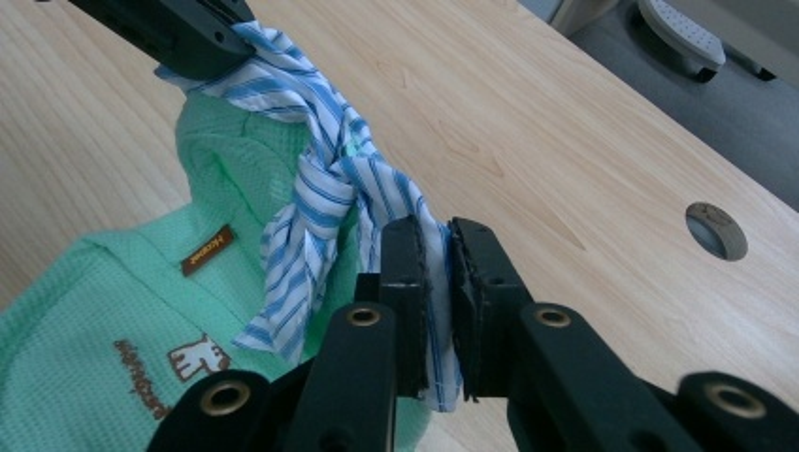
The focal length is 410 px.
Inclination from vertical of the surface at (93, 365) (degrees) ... 88 degrees
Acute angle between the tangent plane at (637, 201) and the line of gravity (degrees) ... 90 degrees
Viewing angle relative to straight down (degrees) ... 32 degrees
